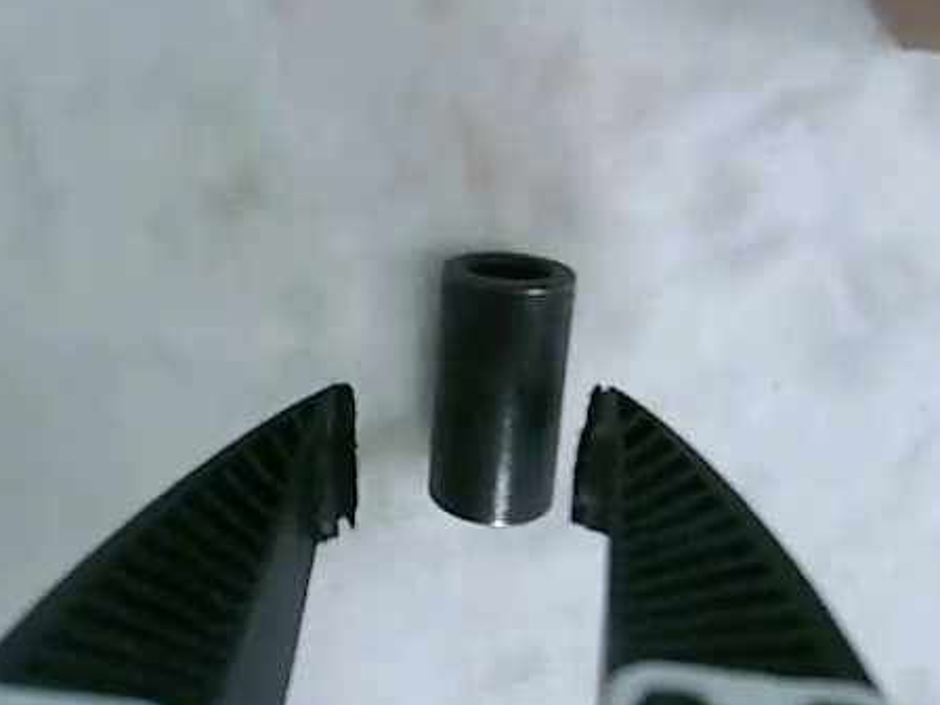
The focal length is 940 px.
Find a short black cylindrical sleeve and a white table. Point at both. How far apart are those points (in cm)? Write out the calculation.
Short black cylindrical sleeve: pixel (504, 389), depth ~ 12.0 cm
White table: pixel (40, 105), depth ~ 12.6 cm
Difference across the image ~ 7.1 cm
Depth difference = 12.6 - 12.0 = 0.6 cm
Distance = sqrt(difference across the image**2 + depth difference**2) = sqrt(7.1**2 + 0.6**2) = 7.1 cm
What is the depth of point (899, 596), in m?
0.151
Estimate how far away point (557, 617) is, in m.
0.150
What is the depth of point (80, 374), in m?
0.136
